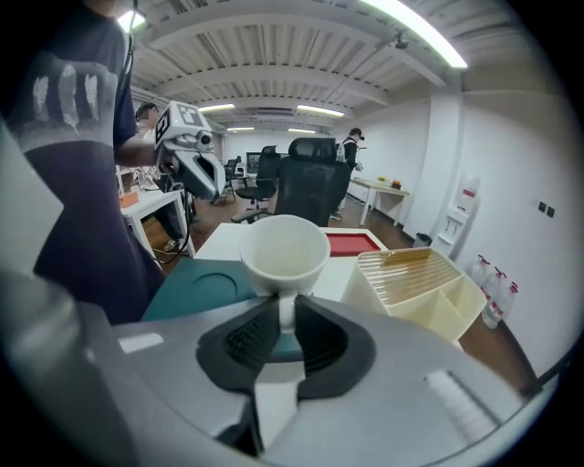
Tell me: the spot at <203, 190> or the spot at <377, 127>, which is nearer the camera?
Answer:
Between the spot at <203, 190> and the spot at <377, 127>, the one closer to the camera is the spot at <203, 190>.
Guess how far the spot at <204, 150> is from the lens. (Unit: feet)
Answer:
The spot at <204, 150> lies at roughly 0.7 feet from the camera.
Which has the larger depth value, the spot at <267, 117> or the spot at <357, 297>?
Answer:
Measured from the camera, the farther of the spot at <267, 117> and the spot at <357, 297> is the spot at <267, 117>.
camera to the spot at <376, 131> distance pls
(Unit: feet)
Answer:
The spot at <376, 131> sits 8.6 feet from the camera.
